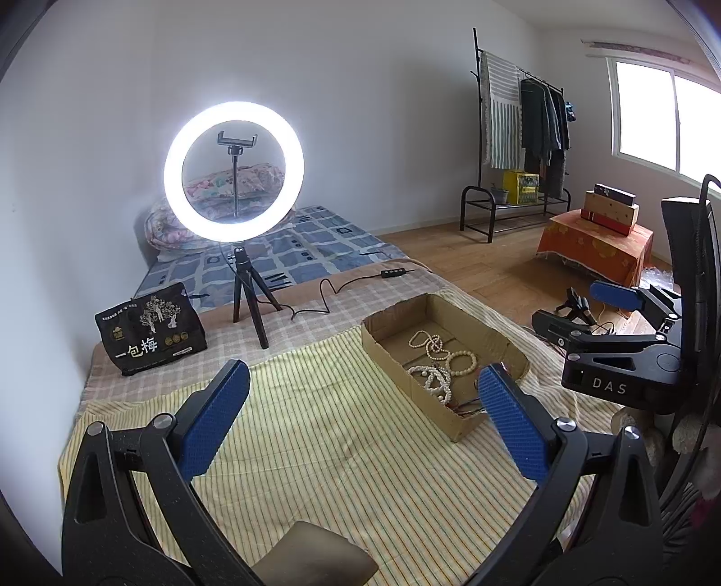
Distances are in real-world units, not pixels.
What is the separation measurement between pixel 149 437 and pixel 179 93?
5.995 ft

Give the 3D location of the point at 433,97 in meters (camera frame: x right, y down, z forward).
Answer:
(0.554, -1.441, 1.731)

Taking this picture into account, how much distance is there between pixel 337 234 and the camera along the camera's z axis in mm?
1174

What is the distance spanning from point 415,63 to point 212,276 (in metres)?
1.97

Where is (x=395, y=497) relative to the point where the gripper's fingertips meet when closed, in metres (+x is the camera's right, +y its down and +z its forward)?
(0.040, 0.218, 0.128)

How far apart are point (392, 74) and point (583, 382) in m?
2.09

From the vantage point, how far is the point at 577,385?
0.11 metres

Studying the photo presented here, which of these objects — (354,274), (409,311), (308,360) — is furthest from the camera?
(354,274)

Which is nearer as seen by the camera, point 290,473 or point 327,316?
point 290,473

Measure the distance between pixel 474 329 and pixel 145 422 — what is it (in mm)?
606

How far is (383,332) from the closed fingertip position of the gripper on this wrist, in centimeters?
38.7

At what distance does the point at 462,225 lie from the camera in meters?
2.08

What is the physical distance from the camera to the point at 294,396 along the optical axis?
1.340 ft

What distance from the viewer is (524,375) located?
1.094 feet

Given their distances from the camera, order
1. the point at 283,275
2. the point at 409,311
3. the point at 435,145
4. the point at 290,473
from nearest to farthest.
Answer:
the point at 290,473, the point at 409,311, the point at 283,275, the point at 435,145

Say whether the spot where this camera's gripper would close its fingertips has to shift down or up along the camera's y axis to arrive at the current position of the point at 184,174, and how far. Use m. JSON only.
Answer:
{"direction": "up", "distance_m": 0.227}

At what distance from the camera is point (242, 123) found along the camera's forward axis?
1.269ft

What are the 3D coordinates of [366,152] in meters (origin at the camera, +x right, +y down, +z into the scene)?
(0.031, -0.903, 1.745)

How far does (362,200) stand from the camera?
6.206 feet

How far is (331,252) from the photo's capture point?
977 millimetres

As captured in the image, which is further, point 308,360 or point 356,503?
point 308,360

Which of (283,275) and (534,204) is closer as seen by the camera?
(283,275)

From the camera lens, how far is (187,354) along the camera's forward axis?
0.49 meters

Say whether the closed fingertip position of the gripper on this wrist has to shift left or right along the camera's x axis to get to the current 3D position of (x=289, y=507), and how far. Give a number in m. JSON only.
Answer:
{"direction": "left", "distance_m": 0.086}

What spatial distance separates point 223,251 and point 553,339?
118.2 centimetres

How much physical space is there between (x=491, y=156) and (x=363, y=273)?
1595 millimetres

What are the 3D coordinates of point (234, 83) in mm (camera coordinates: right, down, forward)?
(-748, -1187, 1188)
